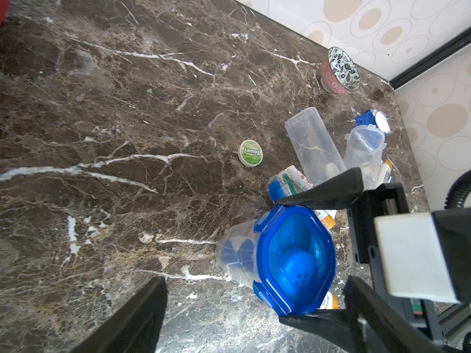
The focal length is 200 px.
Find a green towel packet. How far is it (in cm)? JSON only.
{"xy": [250, 153], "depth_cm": 34.6}
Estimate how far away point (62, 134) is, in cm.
23.5
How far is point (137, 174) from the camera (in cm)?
26.2
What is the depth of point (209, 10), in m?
0.40
